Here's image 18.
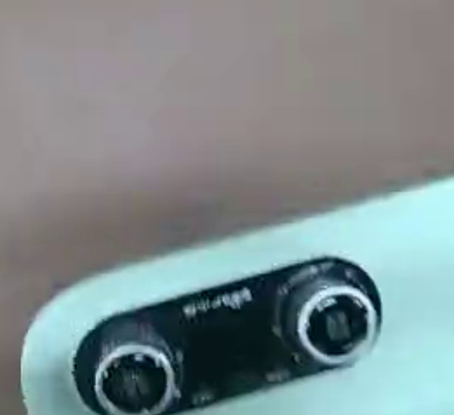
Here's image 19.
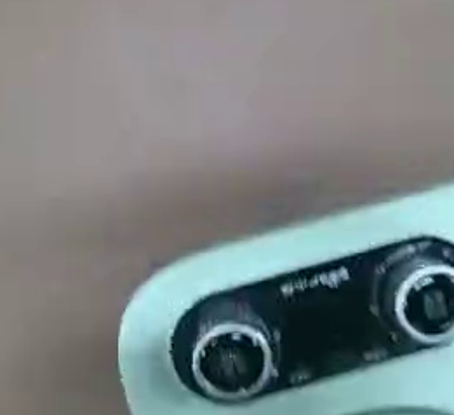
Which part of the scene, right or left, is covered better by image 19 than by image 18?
Left
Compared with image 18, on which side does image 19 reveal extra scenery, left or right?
Left
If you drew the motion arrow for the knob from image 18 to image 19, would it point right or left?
Right
